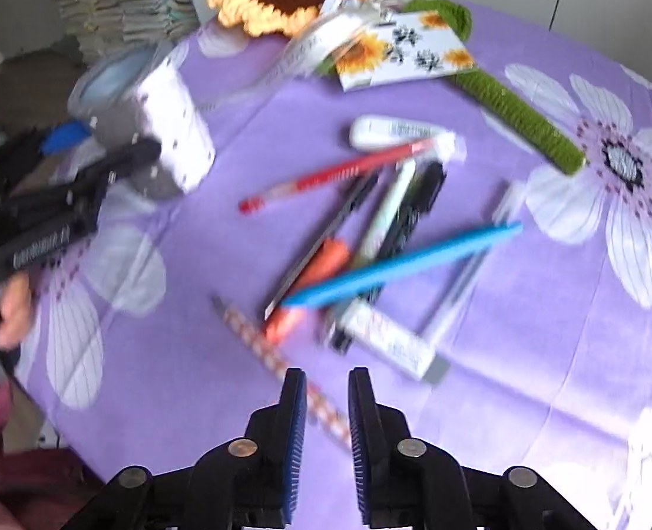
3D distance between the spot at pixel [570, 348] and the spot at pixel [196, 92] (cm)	35.8
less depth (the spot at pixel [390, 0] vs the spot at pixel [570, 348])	spot at pixel [570, 348]
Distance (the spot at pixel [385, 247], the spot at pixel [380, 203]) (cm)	3.6
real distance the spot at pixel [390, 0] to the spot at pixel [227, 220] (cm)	25.4
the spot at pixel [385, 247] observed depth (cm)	20.1
